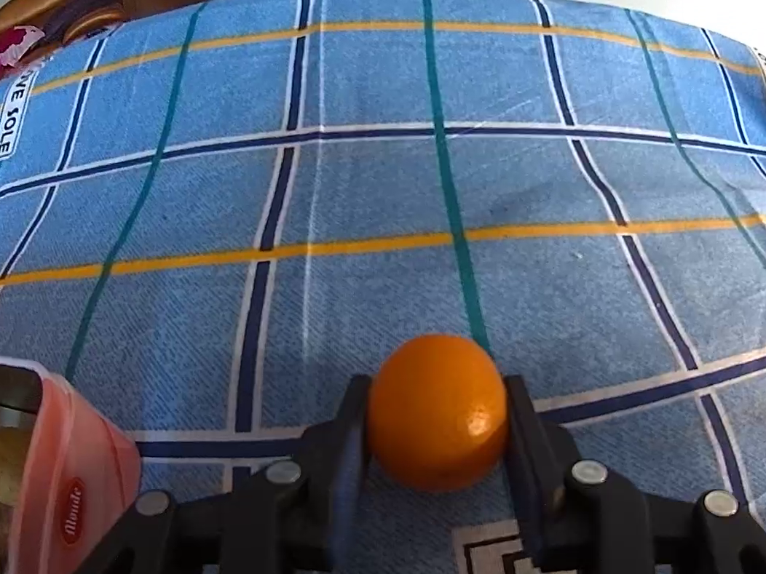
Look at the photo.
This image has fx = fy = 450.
The real width of the smooth orange at x=437, y=410 is roughly 33 millimeters.
Between the smooth orange at x=437, y=410 and the blue checked tablecloth at x=377, y=187, the distance is 128 millimeters.
Measured from the camera, the closer of the blue checked tablecloth at x=377, y=187 and the smooth orange at x=437, y=410 is the smooth orange.
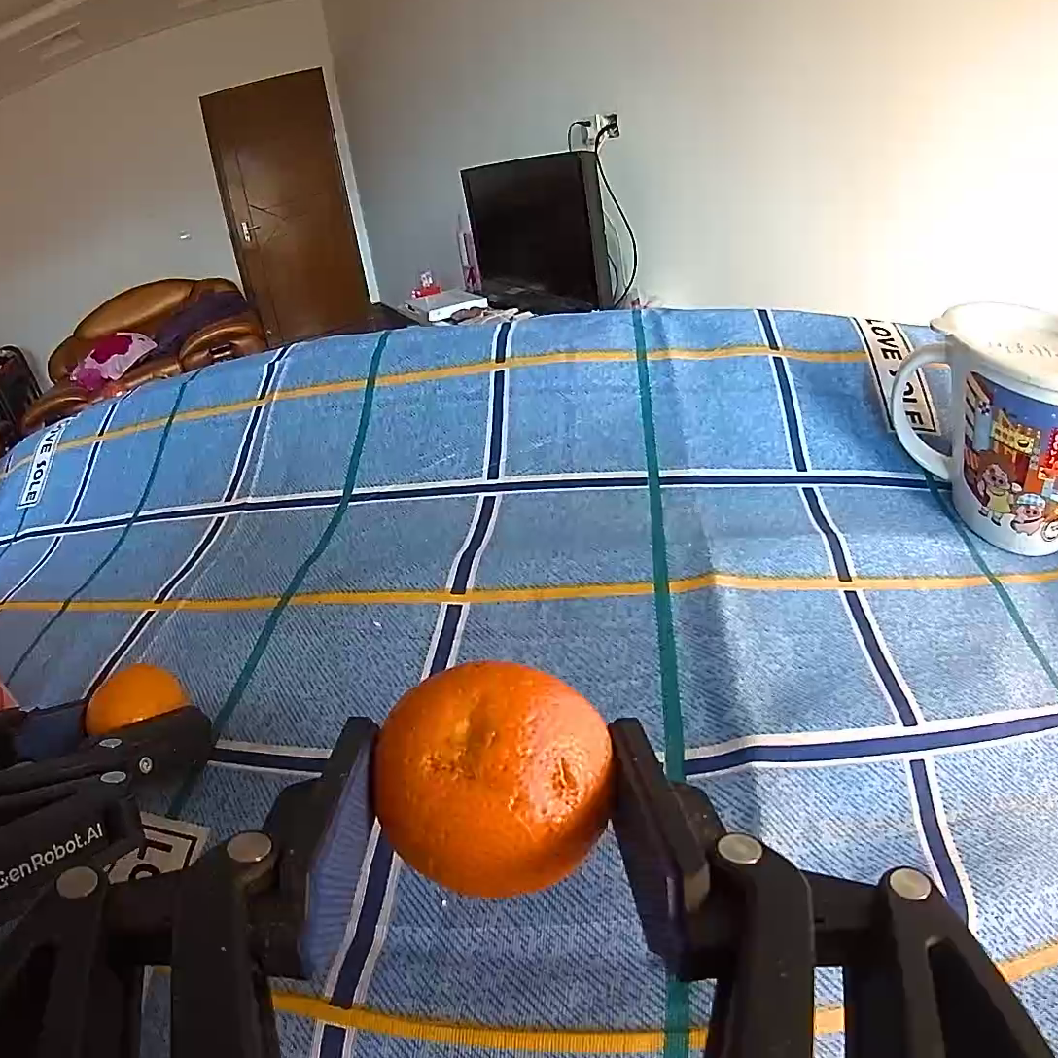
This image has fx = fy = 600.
The real width of the dimpled orange at x=494, y=777 is roughly 42 millimeters.
